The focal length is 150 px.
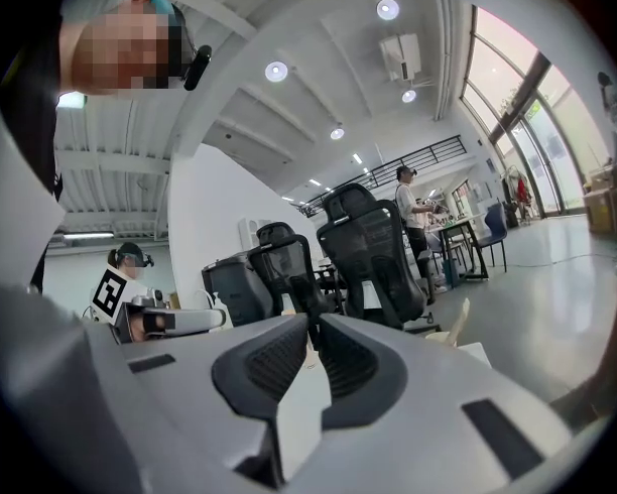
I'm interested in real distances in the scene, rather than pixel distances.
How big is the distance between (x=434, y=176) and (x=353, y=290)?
5731 millimetres

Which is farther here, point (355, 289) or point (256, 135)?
point (256, 135)

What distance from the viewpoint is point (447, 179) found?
394.5 cm

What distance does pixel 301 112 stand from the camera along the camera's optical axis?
410.8 cm

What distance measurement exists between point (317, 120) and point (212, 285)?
6.09m

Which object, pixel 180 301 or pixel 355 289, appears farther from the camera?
pixel 180 301

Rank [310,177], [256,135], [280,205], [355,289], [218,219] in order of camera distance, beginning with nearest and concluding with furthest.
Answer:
[355,289] → [218,219] → [280,205] → [256,135] → [310,177]

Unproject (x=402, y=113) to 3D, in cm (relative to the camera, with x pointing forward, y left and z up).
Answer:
(372.3, -331.3, 471.2)

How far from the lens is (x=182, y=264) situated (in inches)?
49.15

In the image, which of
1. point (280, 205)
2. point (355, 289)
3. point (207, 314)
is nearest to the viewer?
point (207, 314)

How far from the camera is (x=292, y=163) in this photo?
20.820ft

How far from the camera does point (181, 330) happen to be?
5.62 inches

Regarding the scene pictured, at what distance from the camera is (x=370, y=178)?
5455 mm

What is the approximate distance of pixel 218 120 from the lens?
3434 mm

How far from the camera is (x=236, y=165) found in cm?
323.4

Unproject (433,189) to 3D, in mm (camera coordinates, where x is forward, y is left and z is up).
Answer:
(4419, -4585, 2114)

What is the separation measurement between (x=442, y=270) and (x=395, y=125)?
5322 mm

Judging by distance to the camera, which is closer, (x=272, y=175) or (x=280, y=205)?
(x=280, y=205)

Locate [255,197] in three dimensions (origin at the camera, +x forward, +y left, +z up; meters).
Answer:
(3.366, 1.247, 1.166)

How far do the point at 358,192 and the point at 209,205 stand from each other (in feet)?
8.18

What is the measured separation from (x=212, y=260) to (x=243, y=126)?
4.73m

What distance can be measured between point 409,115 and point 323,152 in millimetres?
3625

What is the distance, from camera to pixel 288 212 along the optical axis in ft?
13.88
